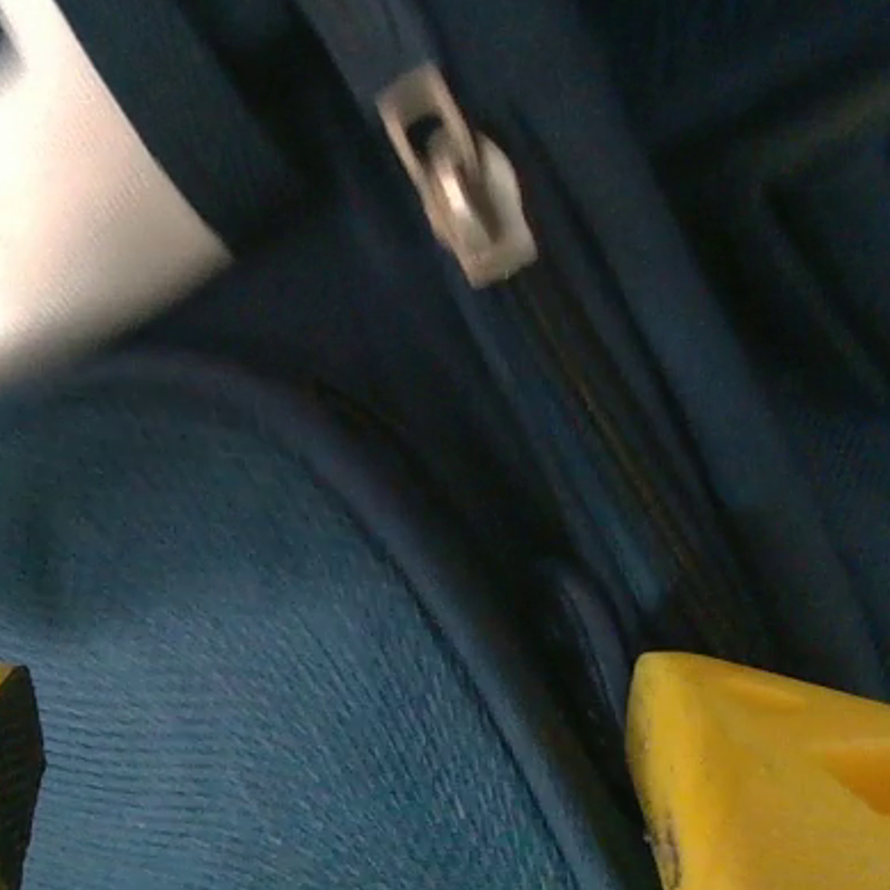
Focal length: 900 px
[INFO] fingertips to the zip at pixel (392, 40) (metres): 0.067
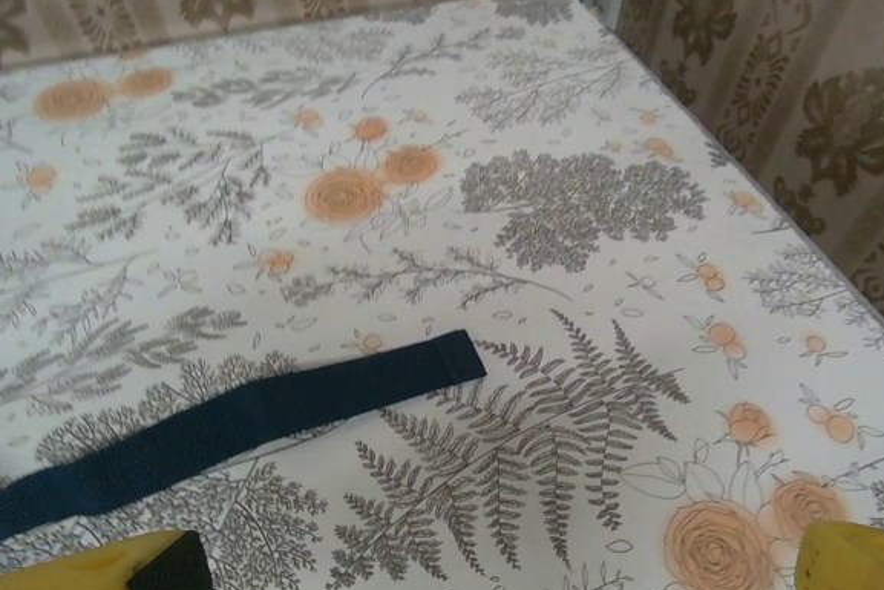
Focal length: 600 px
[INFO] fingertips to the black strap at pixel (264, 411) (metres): 0.165
